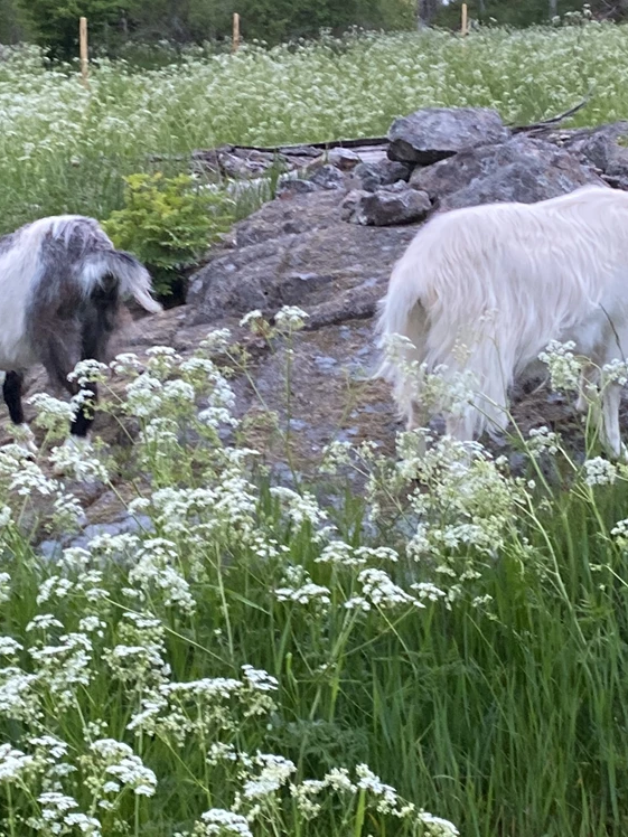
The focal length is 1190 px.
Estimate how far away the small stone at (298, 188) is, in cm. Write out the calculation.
Opposite edges: (276, 190), (320, 187)
Actual span: about 34.2 cm
Span in the image = sqrt((320 - 276)^2 + (190 - 187)^2) = 44 px
Depth = focal length * actual span / span in the image = 1190 * 34.2 / 44 = 925.0 cm
